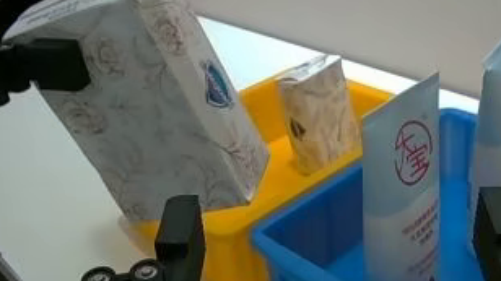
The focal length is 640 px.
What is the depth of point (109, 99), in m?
0.254
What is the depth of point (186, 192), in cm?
27.1
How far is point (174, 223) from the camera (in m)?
0.164
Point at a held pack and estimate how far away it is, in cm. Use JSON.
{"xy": [156, 99], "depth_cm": 24.9}
